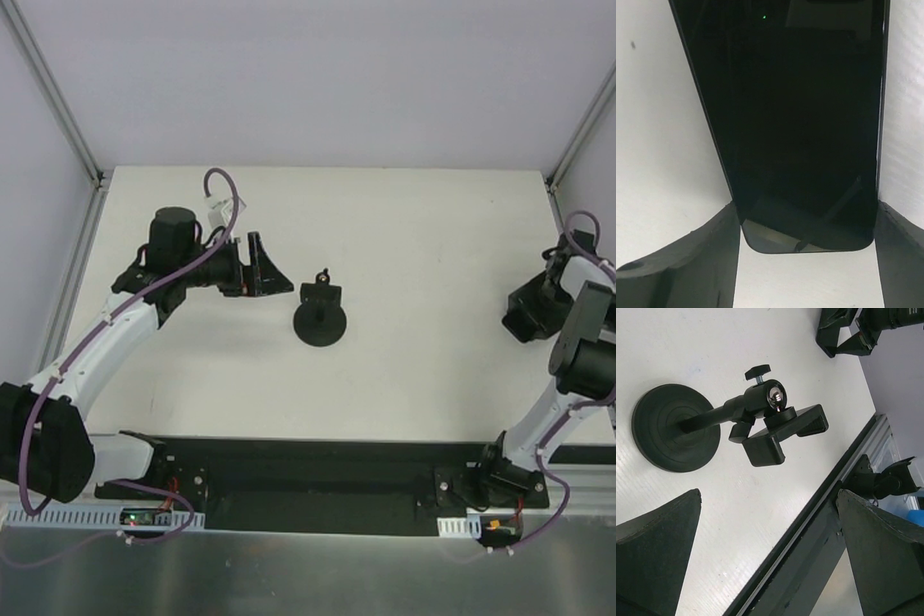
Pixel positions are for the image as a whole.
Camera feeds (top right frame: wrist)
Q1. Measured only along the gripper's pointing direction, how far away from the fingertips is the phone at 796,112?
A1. Roughly 0.010 metres.

